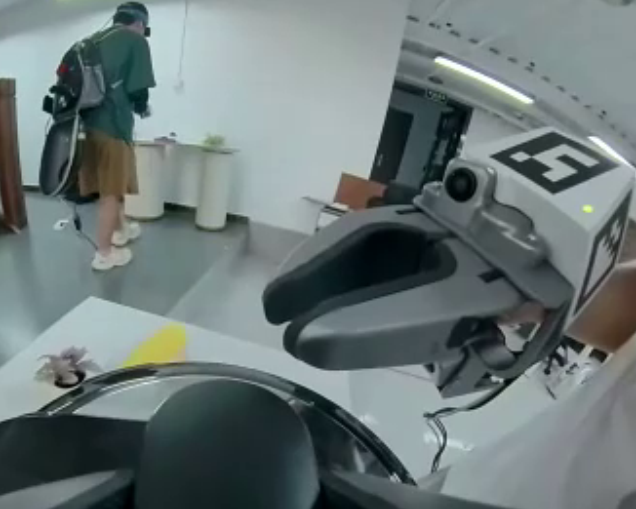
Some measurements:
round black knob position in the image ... column 233, row 476
